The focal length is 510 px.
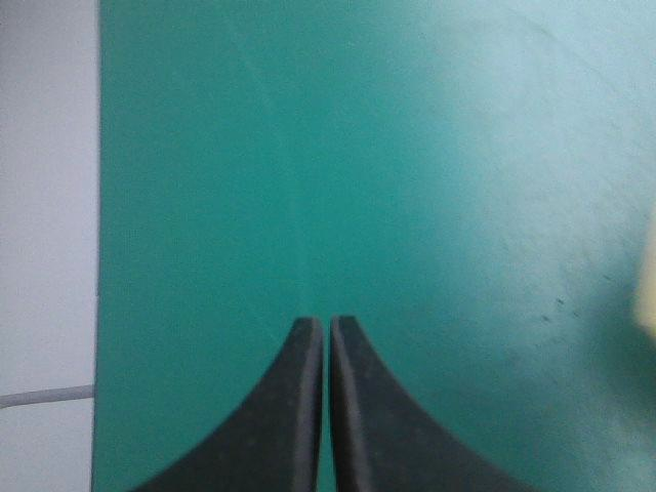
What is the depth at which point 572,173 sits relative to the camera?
0.323m

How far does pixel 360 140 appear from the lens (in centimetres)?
38.8

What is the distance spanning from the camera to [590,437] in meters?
0.285

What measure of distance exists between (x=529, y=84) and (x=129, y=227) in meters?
0.345

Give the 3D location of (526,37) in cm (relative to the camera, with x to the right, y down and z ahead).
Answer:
(14.1, -12.8, 35.7)

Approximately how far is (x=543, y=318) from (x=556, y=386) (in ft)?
0.129

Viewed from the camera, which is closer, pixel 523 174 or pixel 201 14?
pixel 523 174

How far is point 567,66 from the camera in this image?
342mm

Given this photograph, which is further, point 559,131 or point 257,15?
point 257,15

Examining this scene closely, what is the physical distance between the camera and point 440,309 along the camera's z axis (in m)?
0.334

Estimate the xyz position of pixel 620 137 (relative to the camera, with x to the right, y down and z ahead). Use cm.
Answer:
(18.4, -5.2, 31.8)

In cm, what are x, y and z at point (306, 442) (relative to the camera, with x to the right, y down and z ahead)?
(-0.2, 3.1, 7.1)

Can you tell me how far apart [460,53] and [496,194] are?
0.366 feet

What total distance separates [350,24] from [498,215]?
20.2 centimetres

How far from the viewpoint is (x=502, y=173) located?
0.340 metres

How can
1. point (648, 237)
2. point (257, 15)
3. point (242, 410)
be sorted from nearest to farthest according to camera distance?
1. point (242, 410)
2. point (648, 237)
3. point (257, 15)

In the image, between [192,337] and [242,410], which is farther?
[192,337]

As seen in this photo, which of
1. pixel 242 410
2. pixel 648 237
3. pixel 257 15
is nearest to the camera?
pixel 242 410

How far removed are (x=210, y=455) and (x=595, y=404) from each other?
288 millimetres

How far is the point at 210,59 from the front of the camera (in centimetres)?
46.6

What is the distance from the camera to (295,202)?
15.58 inches

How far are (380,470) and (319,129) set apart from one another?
35.8cm

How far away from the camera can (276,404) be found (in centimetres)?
8.0
